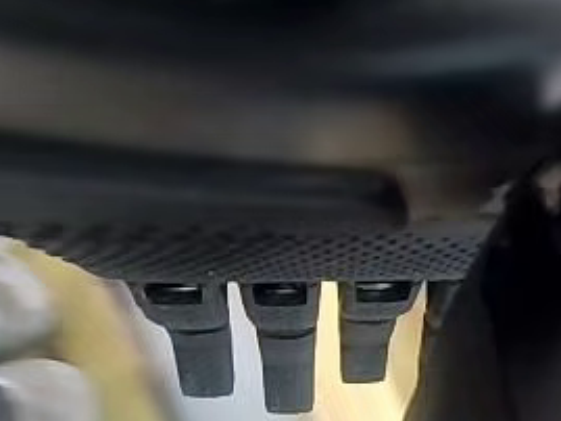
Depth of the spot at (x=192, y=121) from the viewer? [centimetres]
around 5.8 centimetres
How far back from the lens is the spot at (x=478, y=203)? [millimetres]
around 65 millimetres
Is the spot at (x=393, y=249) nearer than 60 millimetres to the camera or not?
no
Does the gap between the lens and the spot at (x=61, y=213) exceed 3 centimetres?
yes
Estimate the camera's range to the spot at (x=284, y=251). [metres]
around 0.085 metres
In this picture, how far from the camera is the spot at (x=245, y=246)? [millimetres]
around 83 millimetres
